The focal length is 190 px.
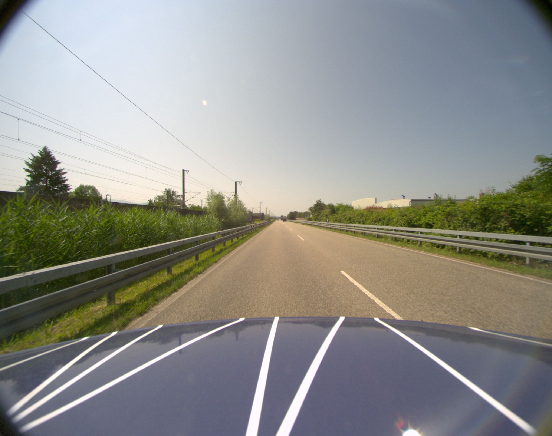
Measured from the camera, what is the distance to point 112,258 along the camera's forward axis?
6237 millimetres

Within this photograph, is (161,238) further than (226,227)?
No

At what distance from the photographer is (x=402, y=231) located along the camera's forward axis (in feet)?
34.2

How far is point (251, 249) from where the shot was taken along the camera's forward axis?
10702 mm

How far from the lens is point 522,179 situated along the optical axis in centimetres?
942

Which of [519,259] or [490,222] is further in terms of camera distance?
[490,222]

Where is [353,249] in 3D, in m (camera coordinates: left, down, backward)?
(-3.81, 1.46, -9.69)

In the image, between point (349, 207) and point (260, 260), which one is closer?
point (260, 260)

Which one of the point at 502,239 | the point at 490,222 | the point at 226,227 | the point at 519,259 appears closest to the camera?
the point at 519,259

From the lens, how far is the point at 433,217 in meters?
11.9

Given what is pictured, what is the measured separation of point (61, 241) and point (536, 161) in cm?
1421

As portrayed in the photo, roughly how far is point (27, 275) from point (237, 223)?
57.5 ft

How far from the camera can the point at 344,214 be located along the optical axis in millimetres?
23804

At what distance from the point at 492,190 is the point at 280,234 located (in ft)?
50.7

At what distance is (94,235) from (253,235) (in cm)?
1359

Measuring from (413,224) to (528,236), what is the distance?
528 cm

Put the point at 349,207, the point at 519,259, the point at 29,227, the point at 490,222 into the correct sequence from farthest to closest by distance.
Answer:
the point at 349,207
the point at 490,222
the point at 519,259
the point at 29,227

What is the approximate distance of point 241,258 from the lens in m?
8.24

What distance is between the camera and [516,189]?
10.1 m

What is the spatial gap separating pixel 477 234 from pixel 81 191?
59.9m

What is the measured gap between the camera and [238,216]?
22.2 metres

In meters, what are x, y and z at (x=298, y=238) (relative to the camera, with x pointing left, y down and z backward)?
(-1.73, 1.48, -15.47)

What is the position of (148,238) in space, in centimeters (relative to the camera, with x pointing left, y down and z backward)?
(481, 71, -726)
